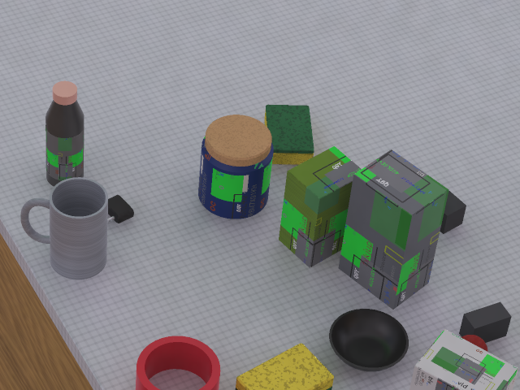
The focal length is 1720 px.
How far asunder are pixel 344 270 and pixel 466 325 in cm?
17.1

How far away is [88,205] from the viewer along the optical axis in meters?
2.074

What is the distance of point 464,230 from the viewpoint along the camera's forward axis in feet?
7.167

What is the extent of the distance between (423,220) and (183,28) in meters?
0.590

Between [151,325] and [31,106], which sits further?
[31,106]

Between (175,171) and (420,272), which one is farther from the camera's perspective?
(175,171)

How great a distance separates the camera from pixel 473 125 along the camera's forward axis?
233.0 cm

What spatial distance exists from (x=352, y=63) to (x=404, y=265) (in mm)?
463

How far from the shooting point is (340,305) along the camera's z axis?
6.812 feet

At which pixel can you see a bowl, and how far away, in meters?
[368, 340], 2.034 meters

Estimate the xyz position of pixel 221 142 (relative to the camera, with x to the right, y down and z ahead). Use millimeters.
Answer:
(-47, -64, 2108)

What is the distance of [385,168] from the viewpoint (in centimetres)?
201.6

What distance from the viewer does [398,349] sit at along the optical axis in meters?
2.014

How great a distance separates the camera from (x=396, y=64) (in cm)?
240.9

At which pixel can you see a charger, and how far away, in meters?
(119, 210), 2.141 meters

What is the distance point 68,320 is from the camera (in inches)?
79.70

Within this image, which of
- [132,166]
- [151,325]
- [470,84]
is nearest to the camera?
[151,325]

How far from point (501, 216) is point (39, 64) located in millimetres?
662

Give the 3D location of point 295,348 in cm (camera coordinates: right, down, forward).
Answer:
(4.1, 17.8, 198.8)
